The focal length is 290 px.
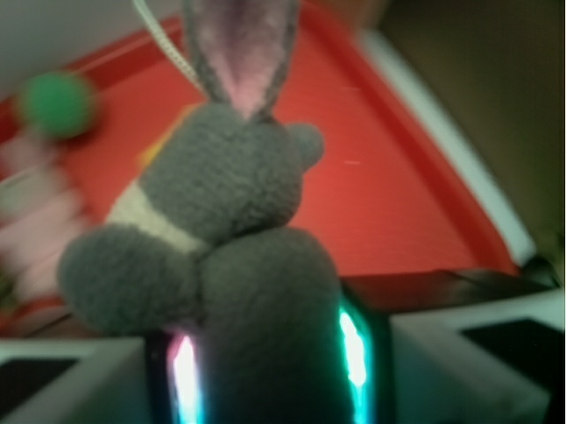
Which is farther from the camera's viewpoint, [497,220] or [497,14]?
[497,220]

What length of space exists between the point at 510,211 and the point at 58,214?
0.312m

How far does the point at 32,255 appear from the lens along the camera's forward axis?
5.73 inches

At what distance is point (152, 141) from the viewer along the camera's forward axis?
19.0 centimetres

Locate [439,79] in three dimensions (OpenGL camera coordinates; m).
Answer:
(0.124, 0.100, -0.203)

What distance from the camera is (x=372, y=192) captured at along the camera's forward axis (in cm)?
20.0

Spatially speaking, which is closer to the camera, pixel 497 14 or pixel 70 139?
pixel 497 14

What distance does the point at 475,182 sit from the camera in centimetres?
21.4

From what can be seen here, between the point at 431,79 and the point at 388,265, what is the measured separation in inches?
5.57

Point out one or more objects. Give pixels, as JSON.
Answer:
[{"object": "gray animal", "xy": [221, 266]}]

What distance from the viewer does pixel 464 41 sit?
0.173 m

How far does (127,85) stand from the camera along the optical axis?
7.70 inches

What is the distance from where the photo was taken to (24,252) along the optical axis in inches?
5.72

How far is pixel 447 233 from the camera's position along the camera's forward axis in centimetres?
20.0

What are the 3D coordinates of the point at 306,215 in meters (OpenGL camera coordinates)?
(0.025, 0.001, -0.192)

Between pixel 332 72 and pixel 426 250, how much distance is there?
14.4 cm
